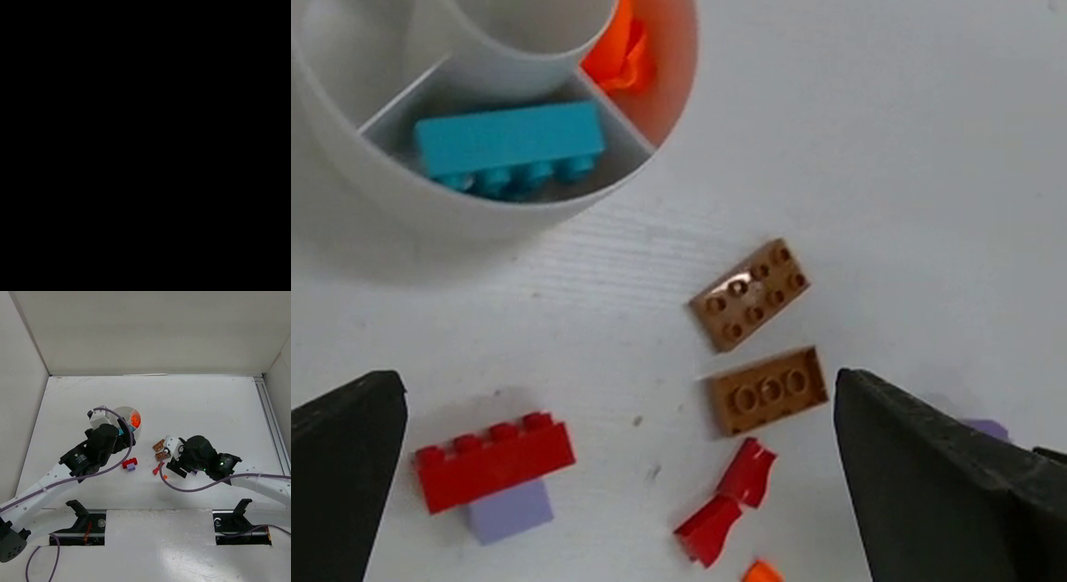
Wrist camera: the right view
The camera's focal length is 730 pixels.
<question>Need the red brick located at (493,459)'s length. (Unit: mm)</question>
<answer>64 millimetres.</answer>
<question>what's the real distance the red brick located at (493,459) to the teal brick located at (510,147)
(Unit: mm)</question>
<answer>128 millimetres.</answer>
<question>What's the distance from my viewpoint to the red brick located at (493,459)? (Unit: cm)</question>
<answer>29.7 centimetres.</answer>
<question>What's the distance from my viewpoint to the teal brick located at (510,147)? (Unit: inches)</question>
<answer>9.8 inches.</answer>
